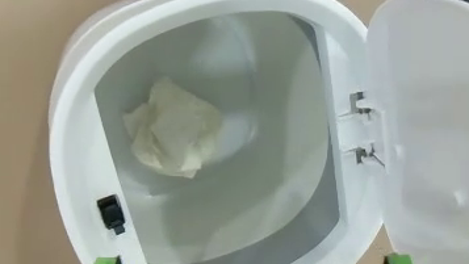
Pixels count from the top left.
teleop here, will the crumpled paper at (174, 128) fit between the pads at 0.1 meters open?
Yes.
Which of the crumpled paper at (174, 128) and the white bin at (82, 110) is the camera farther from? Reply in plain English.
Out of the crumpled paper at (174, 128) and the white bin at (82, 110), the one further from the camera is the crumpled paper.
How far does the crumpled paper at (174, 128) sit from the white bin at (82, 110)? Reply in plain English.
Going straight from the white bin at (82, 110) to the crumpled paper at (174, 128) covers 4.9 inches.
